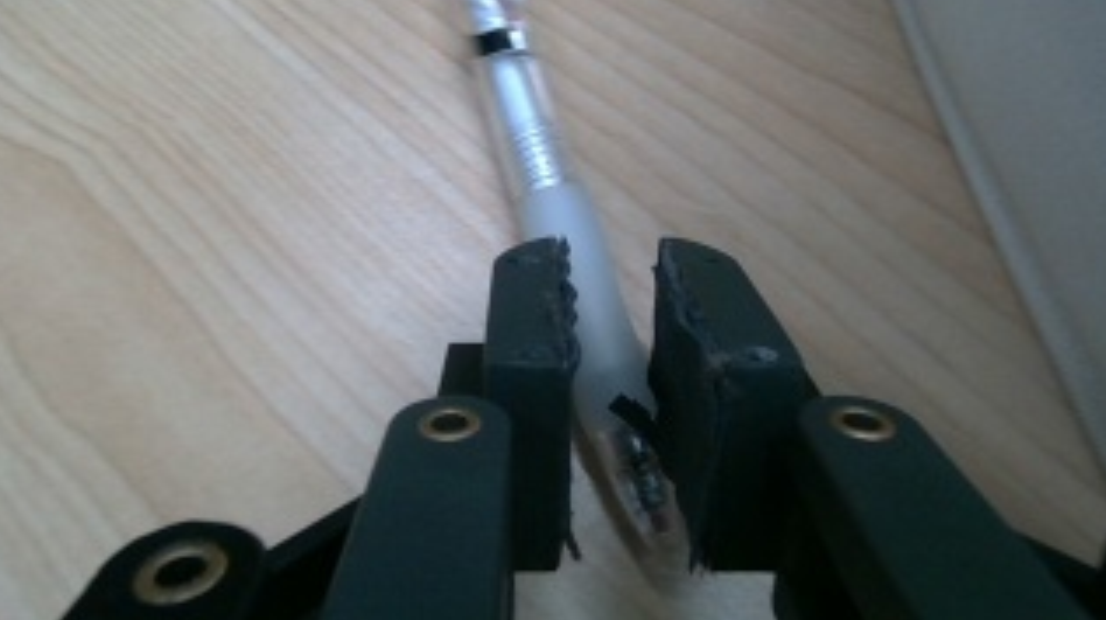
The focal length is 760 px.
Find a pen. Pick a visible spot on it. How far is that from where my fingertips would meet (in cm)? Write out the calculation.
Where the fingertips would meet: at (608, 303), depth ≈ 11.2 cm
Pen: at (558, 211), depth ≈ 11.7 cm
Forward = object depth − fingertip depth = 11.7 − 11.2 = 0.5 cm
Right of the fingertips ≈ -0.7 cm
Down from the fingertips ≈ -1.4 cm
Distance = √(forward² + right² + down²) = √(0.5² + (-0.7)² + (-1.4)²) = 1.6 cm
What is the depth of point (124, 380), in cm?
10.8
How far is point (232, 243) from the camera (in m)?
0.121
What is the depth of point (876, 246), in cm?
12.7
